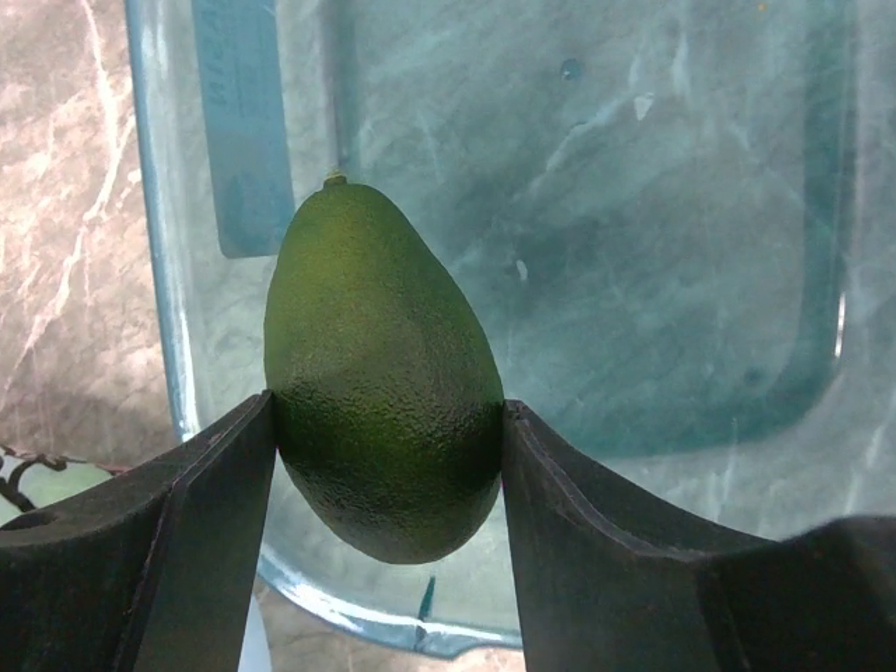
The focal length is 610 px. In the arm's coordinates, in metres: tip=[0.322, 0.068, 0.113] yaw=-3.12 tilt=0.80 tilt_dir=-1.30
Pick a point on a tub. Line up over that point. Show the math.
Tub: at (164, 280)
Spot straight below the gripper: (388, 409)
Offset right in the picture ≈ -0.073 m
Offset up in the picture ≈ 0.031 m
Picture right, in the arm's axes = (cos(yaw), sin(yaw)) = (cos(-3.12), sin(-3.12)) = (-1.000, -0.022)
Picture up, in the arm's axes = (-sin(yaw), cos(yaw)) = (0.022, -1.000)
Move = offset right × picture right + offset up × picture up = -0.073 × (-1.000, -0.022) + 0.031 × (0.022, -1.000) = (0.074, -0.029) m
Target = tip + move = (0.322, 0.068) + (0.074, -0.029) = (0.396, 0.039) m
Distance to move = √(0.074² + (-0.029)²) = 0.079 m
Lined up already (within 0.02 m)? 0.079 ≥ 0.02, so no
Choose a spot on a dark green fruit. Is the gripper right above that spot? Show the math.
Dark green fruit: at (381, 352)
Spot straight below the gripper: (388, 409)
Offset right in the picture ≈ 0.004 m
Offset up in the picture ≈ 0.017 m
Picture right, in the arm's axes = (cos(yaw), sin(yaw)) = (cos(-3.12), sin(-3.12)) = (-1.000, -0.022)
Picture up, in the arm's axes = (-sin(yaw), cos(yaw)) = (0.022, -1.000)
Move = offset right × picture right + offset up × picture up = 0.004 × (-1.000, -0.022) + 0.017 × (0.022, -1.000) = (-0.004, -0.017) m
Target = tip + move = (0.322, 0.068) + (-0.004, -0.017) = (0.318, 0.051) m
Distance to move = √((-0.004)² + (-0.017)²) = 0.017 m
Lined up (within 0.02 m)? 0.017 < 0.02, so yes
